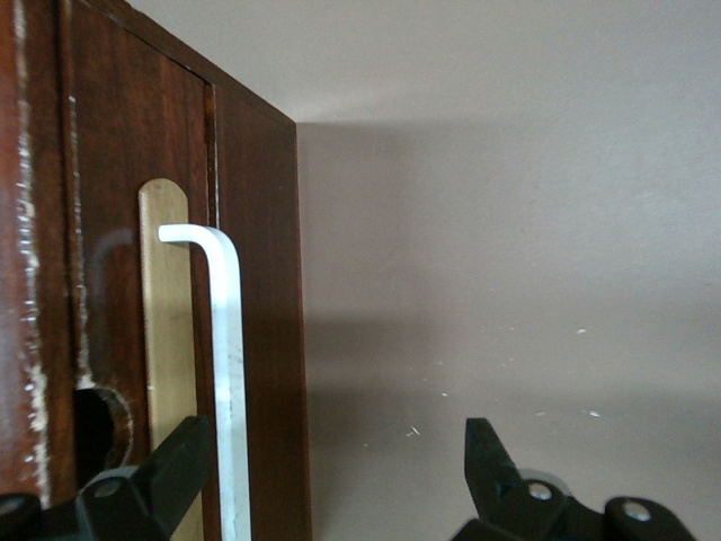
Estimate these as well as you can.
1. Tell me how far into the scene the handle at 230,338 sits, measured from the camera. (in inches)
7.0 inches
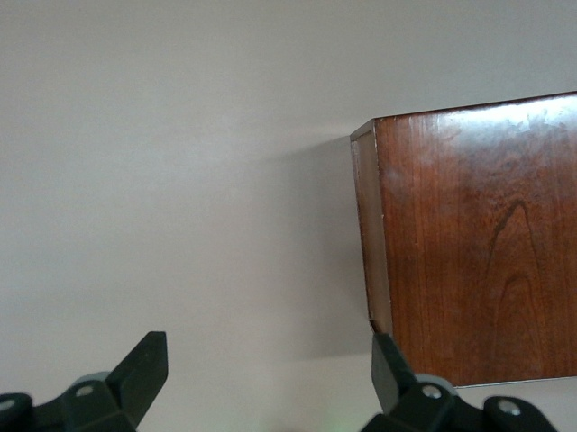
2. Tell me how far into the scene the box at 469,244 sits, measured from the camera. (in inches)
16.2 inches
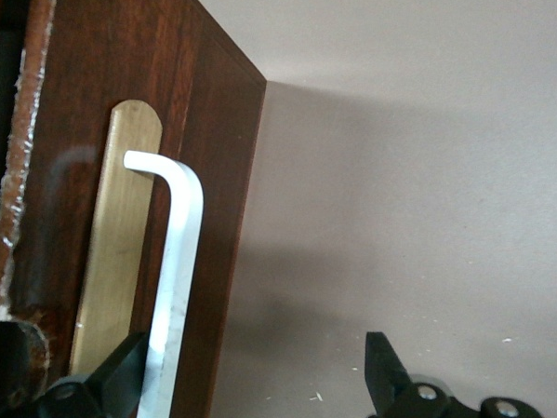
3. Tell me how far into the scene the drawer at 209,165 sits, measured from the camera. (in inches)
8.9 inches
